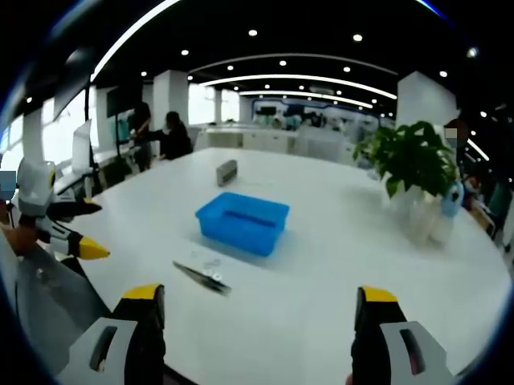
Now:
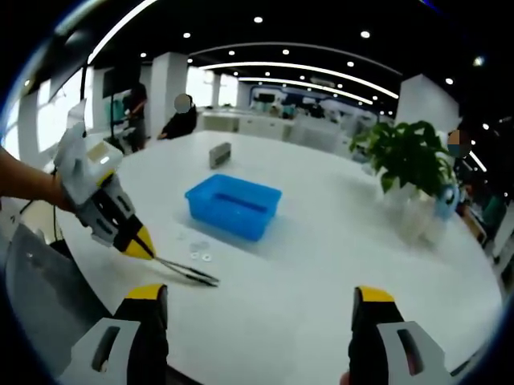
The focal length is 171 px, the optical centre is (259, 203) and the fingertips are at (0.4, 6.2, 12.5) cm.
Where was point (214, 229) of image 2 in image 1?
[224, 246]
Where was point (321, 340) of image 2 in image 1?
[328, 345]
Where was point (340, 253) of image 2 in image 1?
[347, 262]
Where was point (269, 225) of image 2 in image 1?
[278, 240]
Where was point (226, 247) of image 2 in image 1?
[237, 263]
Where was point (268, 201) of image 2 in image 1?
[277, 216]
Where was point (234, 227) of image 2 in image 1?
[245, 243]
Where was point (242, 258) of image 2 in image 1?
[253, 273]
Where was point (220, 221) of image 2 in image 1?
[230, 238]
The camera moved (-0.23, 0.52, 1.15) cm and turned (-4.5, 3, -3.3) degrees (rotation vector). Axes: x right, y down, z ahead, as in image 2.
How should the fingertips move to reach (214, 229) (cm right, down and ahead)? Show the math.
Match in image 1: (224, 246)
Lens distortion: small
Corrected for the turn = (224, 246) rotated by (4.5, -3, 3.3) degrees = (213, 230)
Shift in x = 213 - 214 = -1 px, too small to triangulate
Estimated depth ~ 31.9 cm
Right of the camera ~ -8.8 cm
Down from the camera ~ 5.0 cm
From the fingertips = (right, down, depth) - fingertips = (-8.8, 5.0, 31.9) - (0.4, 6.2, 12.5) = (-9.2, -1.2, 19.4) cm
Would closing now pinch that exact spot? no
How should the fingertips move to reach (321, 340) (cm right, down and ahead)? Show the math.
Match in image 1: (328, 345)
Lens distortion: too large to triangulate
Estimated depth ~ 15.9 cm
Right of the camera ~ 8.2 cm
Down from the camera ~ 18.0 cm
From the fingertips = (right, down, depth) - fingertips = (8.2, 18.0, 15.9) - (0.4, 6.2, 12.5) = (7.8, 11.8, 3.4) cm
Would closing now pinch that exact spot? no
